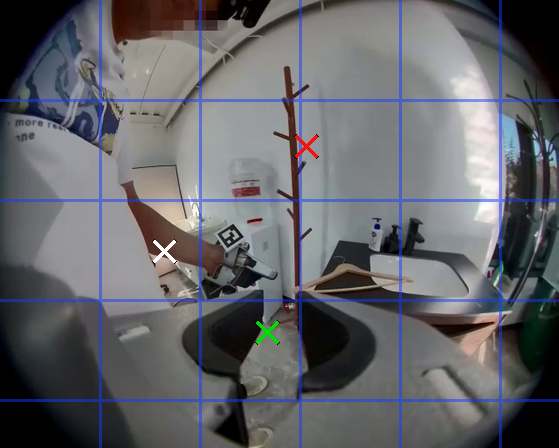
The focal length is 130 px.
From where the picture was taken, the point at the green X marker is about 91.5 cm away.
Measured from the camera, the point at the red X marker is 74.5 cm away.
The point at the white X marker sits 25.5 cm from the camera.
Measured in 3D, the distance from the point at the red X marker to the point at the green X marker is 140.7 cm.
